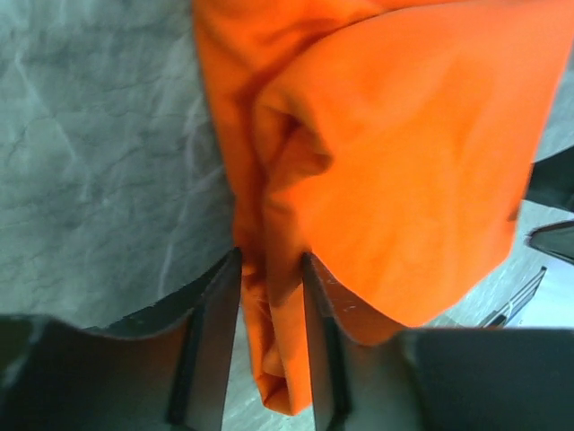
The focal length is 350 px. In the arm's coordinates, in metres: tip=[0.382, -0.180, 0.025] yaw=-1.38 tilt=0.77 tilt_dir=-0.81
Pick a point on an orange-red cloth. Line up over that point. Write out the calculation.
Orange-red cloth: pixel (379, 123)
Spot straight below the gripper: (271, 259)
Error right in the image ≈ 0.020 m
Error up in the image ≈ 0.060 m
Image right, in the arm's axes = (cos(yaw), sin(yaw)) = (cos(-1.38), sin(-1.38)) = (0.190, -0.982)
Image up, in the arm's axes = (-sin(yaw), cos(yaw)) = (0.982, 0.190)
Move = error right · image right + error up · image up = 0.020 · (0.190, -0.982) + 0.060 · (0.982, 0.190) = (0.063, -0.008) m
Goal = tip + move = (0.382, -0.180) + (0.063, -0.008) = (0.445, -0.188) m
Length of the move = √(0.063² + (-0.008)²) = 0.064 m
Lined up already (within 0.02 m)? 0.064 ≥ 0.02, so no
